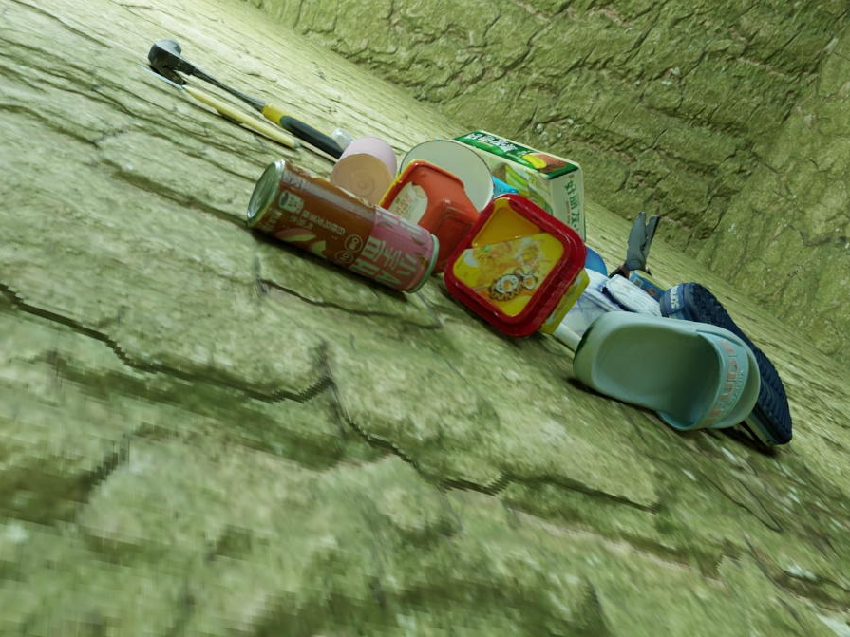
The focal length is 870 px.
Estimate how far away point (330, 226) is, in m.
0.673
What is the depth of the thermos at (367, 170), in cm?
97.9
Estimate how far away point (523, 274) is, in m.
0.794
